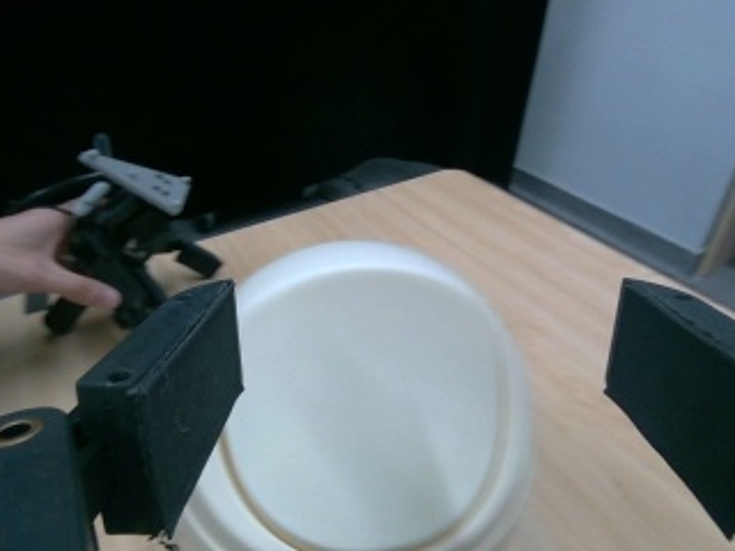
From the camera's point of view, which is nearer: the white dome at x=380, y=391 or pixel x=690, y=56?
white dome at x=380, y=391

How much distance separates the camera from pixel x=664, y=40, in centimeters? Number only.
132

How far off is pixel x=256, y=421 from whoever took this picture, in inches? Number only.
6

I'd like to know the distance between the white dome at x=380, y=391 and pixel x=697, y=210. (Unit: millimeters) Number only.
1592

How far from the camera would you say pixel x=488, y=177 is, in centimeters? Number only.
175

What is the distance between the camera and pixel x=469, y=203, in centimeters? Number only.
63

